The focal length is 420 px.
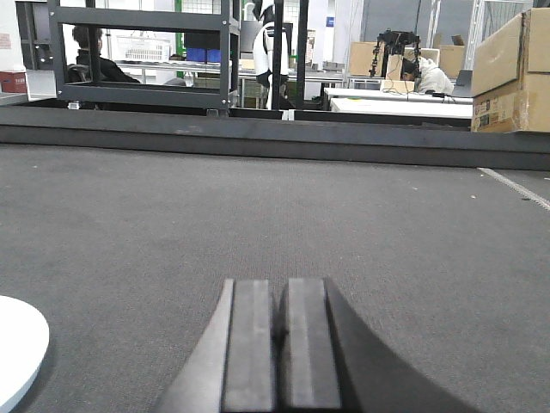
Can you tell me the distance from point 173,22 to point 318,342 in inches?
63.90

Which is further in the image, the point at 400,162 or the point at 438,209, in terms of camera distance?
the point at 400,162

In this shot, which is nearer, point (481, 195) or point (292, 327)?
point (292, 327)

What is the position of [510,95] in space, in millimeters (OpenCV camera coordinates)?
(490, -201, 895)

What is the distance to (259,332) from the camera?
0.294 feet

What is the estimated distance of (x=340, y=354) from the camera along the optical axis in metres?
0.082

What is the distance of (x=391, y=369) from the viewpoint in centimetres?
7.7

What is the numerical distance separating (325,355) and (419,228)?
1.835 feet

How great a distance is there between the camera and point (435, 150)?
0.938 m

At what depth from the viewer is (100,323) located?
1.193 ft

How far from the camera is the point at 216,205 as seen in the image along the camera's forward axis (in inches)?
25.84

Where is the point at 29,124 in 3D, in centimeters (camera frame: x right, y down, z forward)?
(-56.9, -15.7, 99.9)

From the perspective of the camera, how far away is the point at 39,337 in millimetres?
329

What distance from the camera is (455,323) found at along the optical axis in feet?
1.287

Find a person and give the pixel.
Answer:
[428,75]

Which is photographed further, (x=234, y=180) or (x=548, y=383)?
(x=234, y=180)

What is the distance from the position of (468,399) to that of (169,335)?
9.11 inches

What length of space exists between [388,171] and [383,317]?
0.536 meters
